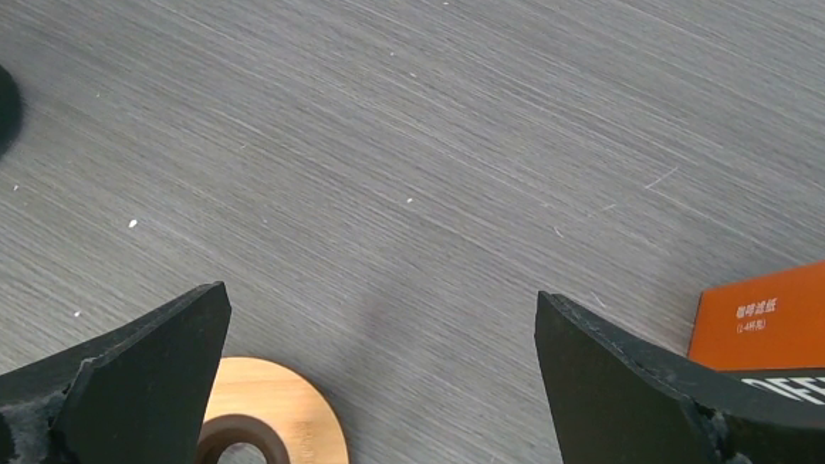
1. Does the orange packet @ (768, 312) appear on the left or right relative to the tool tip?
right
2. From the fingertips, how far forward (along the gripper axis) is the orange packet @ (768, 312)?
about 60mm
